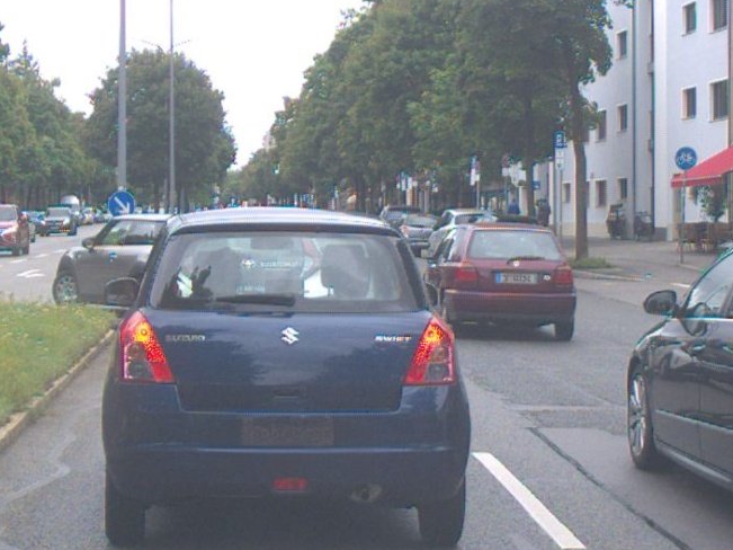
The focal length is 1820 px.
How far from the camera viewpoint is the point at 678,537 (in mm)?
8718

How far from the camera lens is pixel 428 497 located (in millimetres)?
7965

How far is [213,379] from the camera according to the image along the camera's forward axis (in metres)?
7.87

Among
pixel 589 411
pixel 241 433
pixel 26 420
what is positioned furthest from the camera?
pixel 589 411

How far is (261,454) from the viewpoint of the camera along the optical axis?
25.9 ft

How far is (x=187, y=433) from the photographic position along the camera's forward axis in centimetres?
782

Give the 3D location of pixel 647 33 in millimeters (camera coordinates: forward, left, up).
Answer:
(72766, -11177, 9188)

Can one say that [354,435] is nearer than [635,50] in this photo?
Yes

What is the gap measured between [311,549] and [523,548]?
98 cm

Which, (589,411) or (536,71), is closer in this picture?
(589,411)

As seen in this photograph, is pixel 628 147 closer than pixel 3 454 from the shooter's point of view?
No

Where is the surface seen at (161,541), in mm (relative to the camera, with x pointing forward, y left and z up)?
(8206, 928, -1144)

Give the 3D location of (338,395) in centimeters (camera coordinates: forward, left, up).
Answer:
(790, 12, -49)

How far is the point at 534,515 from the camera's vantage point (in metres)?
9.34

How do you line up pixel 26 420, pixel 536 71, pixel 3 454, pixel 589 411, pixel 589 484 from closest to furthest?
pixel 589 484, pixel 3 454, pixel 26 420, pixel 589 411, pixel 536 71

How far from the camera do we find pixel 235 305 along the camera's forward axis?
7922mm

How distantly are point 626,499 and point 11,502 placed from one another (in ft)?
10.6

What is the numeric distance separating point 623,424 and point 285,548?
5748 millimetres

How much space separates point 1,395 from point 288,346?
194 inches

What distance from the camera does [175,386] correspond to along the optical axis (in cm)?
785

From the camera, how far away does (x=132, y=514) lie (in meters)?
7.81

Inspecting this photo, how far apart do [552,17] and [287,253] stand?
133ft

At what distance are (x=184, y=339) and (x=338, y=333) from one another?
67 centimetres
